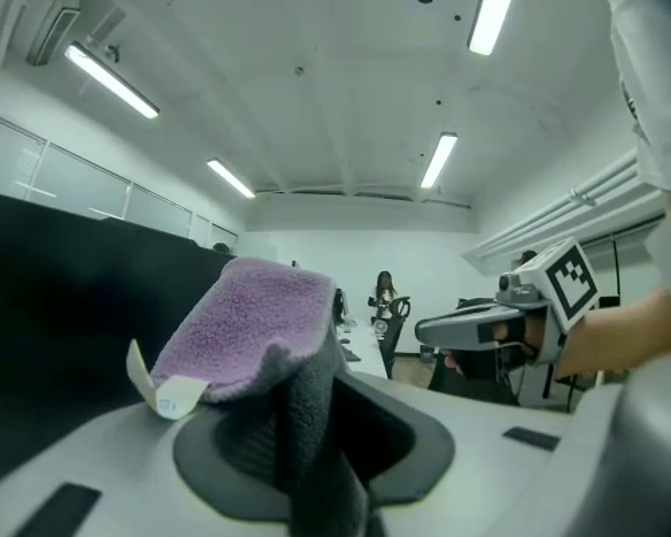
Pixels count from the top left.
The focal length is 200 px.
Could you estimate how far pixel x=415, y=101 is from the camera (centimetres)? 207 centimetres
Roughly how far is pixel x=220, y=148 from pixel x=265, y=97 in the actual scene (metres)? 1.47 metres
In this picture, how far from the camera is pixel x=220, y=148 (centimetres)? 303 centimetres
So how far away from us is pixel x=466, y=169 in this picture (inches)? 125 inches
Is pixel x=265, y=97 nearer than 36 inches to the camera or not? no
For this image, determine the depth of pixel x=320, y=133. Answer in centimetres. 288 centimetres
